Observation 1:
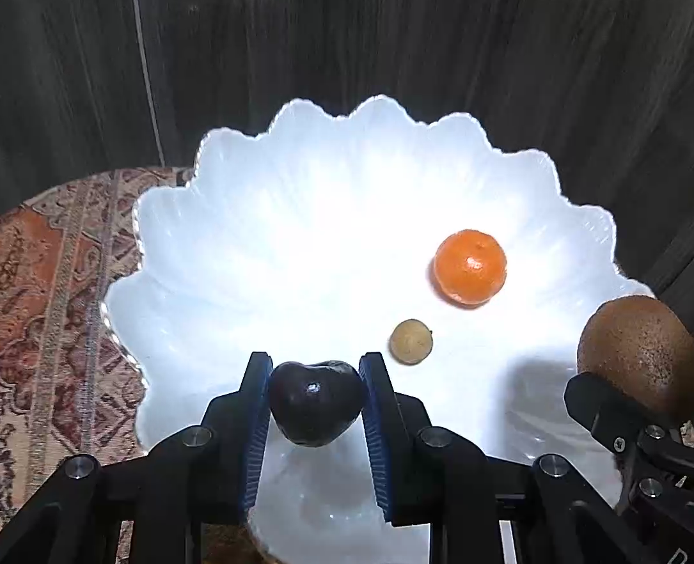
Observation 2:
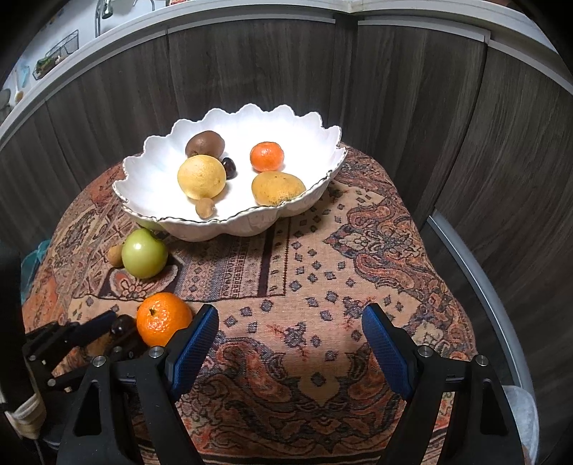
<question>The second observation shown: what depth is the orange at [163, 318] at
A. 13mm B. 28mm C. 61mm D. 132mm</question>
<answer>D. 132mm</answer>
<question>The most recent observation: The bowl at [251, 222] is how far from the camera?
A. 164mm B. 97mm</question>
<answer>A. 164mm</answer>
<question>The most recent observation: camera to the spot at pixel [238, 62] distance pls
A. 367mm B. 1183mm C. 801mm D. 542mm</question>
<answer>A. 367mm</answer>
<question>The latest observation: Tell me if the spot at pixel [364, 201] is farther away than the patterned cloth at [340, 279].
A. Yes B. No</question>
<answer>A. Yes</answer>
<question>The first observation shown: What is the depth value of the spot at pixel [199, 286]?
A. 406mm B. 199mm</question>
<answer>B. 199mm</answer>
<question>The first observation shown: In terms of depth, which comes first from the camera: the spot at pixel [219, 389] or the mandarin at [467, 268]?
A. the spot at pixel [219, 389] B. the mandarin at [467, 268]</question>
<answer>A. the spot at pixel [219, 389]</answer>
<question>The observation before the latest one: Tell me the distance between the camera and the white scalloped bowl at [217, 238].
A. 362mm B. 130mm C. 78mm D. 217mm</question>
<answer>D. 217mm</answer>
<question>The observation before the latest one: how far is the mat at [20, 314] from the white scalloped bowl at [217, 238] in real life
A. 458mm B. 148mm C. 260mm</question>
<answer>B. 148mm</answer>
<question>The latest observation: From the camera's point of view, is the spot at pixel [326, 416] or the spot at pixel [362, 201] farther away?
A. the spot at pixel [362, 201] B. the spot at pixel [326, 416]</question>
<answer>A. the spot at pixel [362, 201]</answer>
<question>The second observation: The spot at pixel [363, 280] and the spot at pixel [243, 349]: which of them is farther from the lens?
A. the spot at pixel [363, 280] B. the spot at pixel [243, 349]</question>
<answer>A. the spot at pixel [363, 280]</answer>
